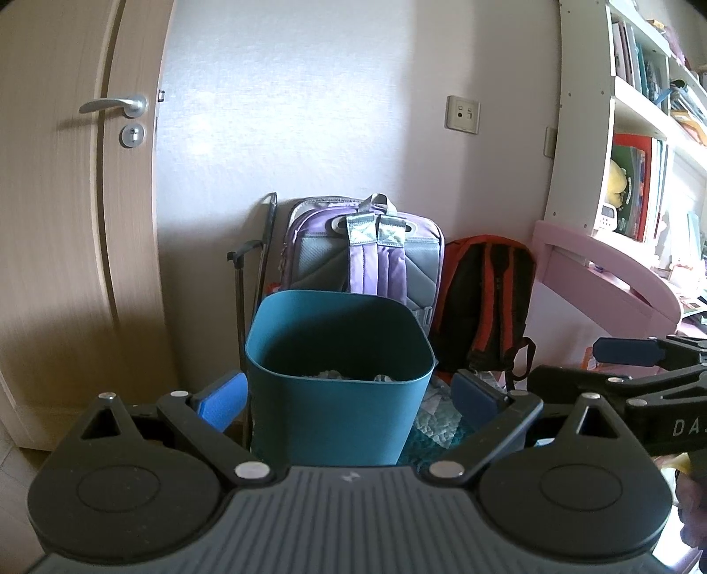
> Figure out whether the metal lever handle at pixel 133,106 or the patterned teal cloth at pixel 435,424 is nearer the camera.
The metal lever handle.
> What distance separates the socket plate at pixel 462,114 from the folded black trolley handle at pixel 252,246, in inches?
Approximately 22.8 inches.
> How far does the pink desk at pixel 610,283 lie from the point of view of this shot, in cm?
Approximately 52.9 centimetres.
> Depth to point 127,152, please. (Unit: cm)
Approximately 52.0 centimetres.
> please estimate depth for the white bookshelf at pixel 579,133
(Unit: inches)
Approximately 23.4 inches.
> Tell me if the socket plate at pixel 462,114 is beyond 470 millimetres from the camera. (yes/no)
Yes.
